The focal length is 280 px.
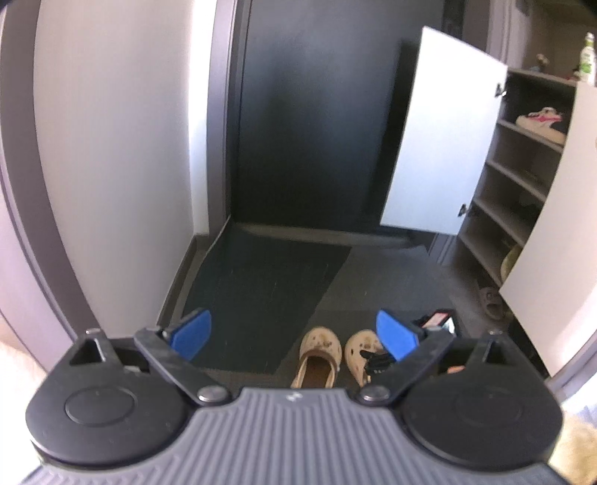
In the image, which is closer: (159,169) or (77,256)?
(77,256)

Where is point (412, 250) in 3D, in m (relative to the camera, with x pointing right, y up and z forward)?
(0.513, -0.026, 1.208)

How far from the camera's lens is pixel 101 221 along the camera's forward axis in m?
0.40

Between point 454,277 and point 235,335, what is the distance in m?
0.95

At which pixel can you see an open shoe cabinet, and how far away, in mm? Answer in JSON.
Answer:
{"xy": [522, 194], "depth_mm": 908}

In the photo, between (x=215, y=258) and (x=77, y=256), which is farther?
(x=215, y=258)

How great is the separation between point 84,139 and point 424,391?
19.24 inches

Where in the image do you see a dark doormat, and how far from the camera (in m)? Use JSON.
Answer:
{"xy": [261, 287], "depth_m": 0.911}

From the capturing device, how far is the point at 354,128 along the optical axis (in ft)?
3.37

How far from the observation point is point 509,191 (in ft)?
3.06

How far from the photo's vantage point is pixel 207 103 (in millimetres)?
794

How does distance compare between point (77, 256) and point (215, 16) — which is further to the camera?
point (215, 16)

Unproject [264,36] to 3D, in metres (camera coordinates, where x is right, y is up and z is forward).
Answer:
(-0.136, 0.785, 0.814)

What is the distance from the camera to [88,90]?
0.28 meters

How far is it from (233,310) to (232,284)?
0.365 ft

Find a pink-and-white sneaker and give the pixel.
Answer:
(541, 121)

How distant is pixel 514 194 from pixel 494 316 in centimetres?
53.4

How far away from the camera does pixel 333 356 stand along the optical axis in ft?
2.11

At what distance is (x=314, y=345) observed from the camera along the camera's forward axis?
0.67 m

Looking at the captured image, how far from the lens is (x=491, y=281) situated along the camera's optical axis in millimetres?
1029
